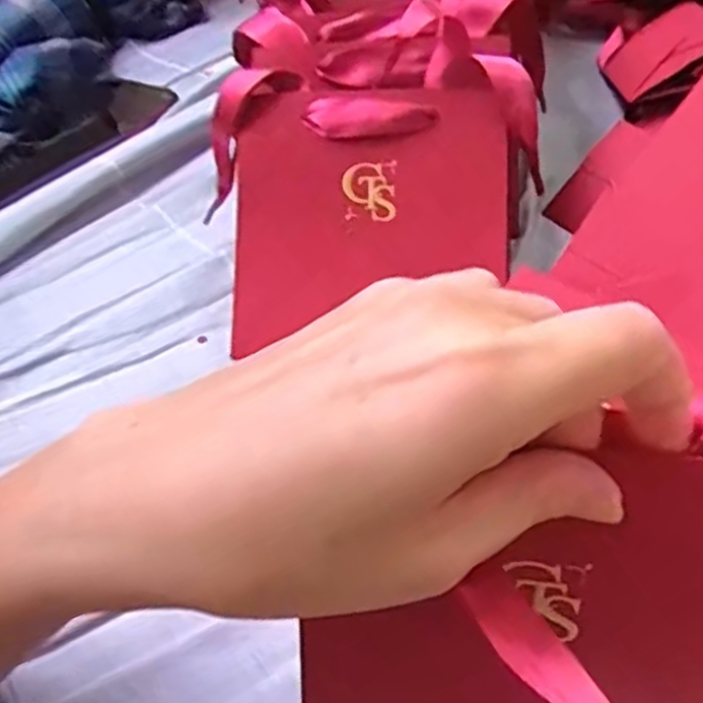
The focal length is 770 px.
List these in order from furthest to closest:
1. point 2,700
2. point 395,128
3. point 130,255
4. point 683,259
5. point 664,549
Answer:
point 130,255 → point 395,128 → point 683,259 → point 2,700 → point 664,549

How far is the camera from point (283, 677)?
0.927 feet

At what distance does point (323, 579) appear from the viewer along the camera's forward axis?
0.485 ft

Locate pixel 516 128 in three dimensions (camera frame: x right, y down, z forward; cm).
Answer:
(8.3, -11.1, 38.8)

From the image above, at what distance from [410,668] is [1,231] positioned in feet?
1.16

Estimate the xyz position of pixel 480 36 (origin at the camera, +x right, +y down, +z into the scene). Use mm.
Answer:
(68, -165, 408)

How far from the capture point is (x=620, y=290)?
0.32 meters

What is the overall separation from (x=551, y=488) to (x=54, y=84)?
0.51m

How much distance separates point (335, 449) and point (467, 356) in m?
0.03

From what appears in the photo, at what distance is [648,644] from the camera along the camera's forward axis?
21.3cm

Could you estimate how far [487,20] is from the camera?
1.348ft

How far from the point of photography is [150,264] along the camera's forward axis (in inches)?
17.69

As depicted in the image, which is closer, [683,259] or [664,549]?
[664,549]

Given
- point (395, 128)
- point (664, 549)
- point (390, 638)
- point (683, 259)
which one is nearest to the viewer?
point (664, 549)

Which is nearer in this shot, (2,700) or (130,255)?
(2,700)

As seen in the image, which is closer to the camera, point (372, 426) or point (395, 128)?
point (372, 426)

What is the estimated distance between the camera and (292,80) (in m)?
0.41

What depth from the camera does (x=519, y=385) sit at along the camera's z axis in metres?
0.14

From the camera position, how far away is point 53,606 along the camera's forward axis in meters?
0.16

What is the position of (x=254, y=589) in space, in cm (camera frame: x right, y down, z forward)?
(-1.9, 4.6, 14.6)

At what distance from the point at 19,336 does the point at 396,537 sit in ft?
1.08

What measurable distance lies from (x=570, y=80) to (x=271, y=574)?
0.47 meters

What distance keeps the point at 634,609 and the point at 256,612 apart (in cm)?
11.5
